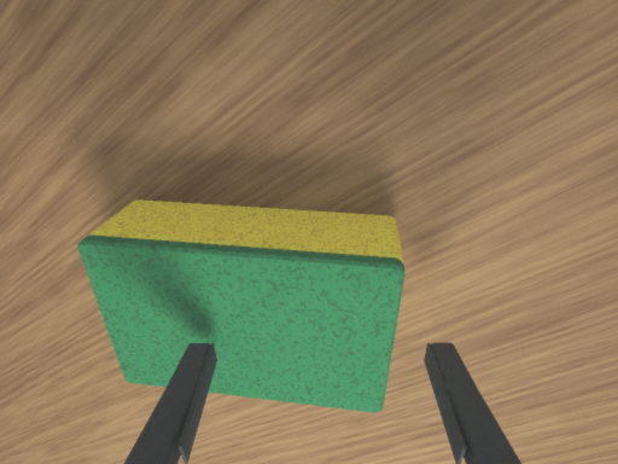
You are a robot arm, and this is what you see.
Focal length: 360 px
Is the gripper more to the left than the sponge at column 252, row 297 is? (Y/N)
N.

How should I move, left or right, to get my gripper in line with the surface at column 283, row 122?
Left, judging by the image.

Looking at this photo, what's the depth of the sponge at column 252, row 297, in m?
It's 0.130m away.

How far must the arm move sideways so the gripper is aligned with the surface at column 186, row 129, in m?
Around 0.053m to the left.

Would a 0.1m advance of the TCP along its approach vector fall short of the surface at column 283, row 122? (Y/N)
N.

